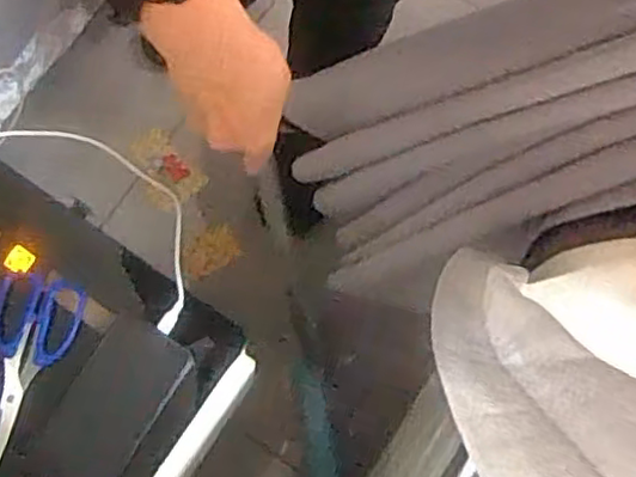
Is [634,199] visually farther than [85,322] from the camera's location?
No

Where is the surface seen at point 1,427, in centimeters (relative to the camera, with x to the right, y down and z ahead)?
(-26.6, 15.8, 63.7)

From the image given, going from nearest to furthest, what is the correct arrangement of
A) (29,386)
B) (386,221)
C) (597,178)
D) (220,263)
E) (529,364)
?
(529,364)
(597,178)
(29,386)
(386,221)
(220,263)

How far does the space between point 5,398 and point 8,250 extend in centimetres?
13.3

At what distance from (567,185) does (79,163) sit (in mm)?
773

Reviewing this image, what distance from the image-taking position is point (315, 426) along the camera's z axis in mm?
1083

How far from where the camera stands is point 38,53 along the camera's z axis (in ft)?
3.46

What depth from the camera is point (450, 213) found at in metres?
0.70

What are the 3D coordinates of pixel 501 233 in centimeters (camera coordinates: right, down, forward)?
(14.0, -0.5, 64.1)

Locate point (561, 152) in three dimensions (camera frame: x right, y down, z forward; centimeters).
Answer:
(16.3, -6.0, 56.4)

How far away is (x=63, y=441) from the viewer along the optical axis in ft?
2.10

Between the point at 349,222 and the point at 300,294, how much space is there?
0.835ft

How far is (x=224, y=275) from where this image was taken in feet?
3.73

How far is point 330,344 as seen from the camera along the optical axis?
111.5 cm

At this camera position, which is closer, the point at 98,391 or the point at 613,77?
the point at 613,77

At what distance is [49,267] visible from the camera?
680 mm

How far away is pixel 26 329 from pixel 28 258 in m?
0.06

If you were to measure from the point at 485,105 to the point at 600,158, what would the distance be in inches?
3.77

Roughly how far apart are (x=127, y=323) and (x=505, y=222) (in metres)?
0.33

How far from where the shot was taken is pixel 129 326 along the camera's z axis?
677 millimetres

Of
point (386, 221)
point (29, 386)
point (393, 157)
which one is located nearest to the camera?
point (29, 386)

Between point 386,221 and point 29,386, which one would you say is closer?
point 29,386

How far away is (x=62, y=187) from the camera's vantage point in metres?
1.12
